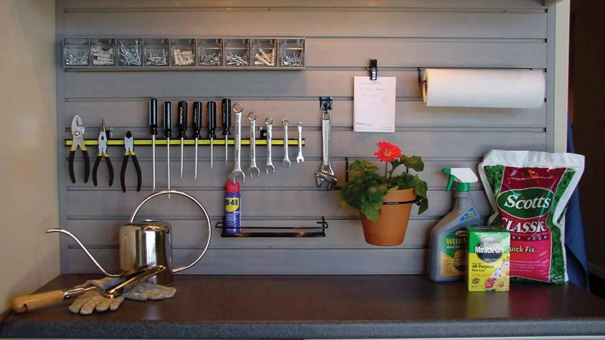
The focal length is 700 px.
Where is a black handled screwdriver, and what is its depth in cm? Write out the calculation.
Pixel: (153, 134)
Edge pixels: (152, 98), (153, 191)
Size in pixels = √((153 − 152)² + (191 − 98)²) = 93 px
Physical size ≈ 22.1 cm
Distance from the camera = focal length × physical size / size in pixels = 700 × 22.1 / 93 = 166.3 cm
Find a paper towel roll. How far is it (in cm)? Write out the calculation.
Pixel: (484, 87)
Edge pixels: (422, 87), (544, 89)
Size in pixels = √((544 − 422)² + (89 − 87)²) = 122 px
Physical size ≈ 27.9 cm
Distance from the camera = focal length × physical size / size in pixels = 700 × 27.9 / 122 = 160.1 cm
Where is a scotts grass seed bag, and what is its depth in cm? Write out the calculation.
Pixel: (532, 208)
Edge pixels: (525, 151), (542, 282)
Size in pixels = √((542 − 525)² + (282 − 151)²) = 132 px
Physical size ≈ 31.0 cm
Distance from the camera = focal length × physical size / size in pixels = 700 × 31.0 / 132 = 164.4 cm
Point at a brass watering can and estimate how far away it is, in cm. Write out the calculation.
Pixel: (147, 243)
Edge pixels: (47, 232), (210, 233)
Size in pixels = √((210 − 47)² + (233 − 232)²) = 163 px
Physical size ≈ 36.5 cm
Distance from the camera = focal length × physical size / size in pixels = 700 × 36.5 / 163 = 156.7 cm
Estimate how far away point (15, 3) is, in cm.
150.9
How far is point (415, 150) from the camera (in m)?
1.707
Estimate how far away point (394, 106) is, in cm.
169.6
